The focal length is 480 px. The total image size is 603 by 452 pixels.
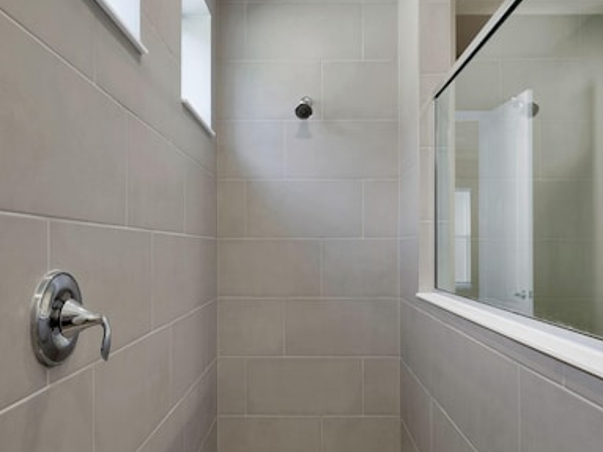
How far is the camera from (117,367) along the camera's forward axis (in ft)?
3.26

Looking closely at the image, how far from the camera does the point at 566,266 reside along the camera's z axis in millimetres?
952

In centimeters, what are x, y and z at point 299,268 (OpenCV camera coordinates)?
(-1, 20, 225)

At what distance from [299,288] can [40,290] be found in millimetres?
1596

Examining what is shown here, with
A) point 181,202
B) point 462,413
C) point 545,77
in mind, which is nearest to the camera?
point 545,77

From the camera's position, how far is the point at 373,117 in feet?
7.48

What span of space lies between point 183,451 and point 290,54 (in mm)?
1750

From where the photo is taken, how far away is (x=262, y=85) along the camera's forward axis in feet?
7.50

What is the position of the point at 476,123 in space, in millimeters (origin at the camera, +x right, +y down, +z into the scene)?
(513, -298, 1432)

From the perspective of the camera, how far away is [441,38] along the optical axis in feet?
6.16

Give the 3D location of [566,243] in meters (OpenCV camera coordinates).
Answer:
(0.53, 0.04, 0.97)

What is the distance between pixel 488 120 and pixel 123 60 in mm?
948

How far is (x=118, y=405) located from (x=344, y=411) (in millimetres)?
1425

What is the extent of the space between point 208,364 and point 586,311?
1.53m

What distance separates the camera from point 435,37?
1.88 m

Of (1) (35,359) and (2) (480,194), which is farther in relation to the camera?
(2) (480,194)

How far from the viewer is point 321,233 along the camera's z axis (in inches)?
88.6

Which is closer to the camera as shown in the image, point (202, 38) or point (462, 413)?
point (462, 413)

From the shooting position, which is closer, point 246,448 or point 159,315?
point 159,315

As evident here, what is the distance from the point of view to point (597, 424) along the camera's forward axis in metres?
0.64

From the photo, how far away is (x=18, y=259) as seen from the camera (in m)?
0.66

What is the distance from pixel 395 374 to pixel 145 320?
1.39m

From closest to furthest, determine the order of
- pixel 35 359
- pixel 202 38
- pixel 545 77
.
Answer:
pixel 35 359, pixel 545 77, pixel 202 38
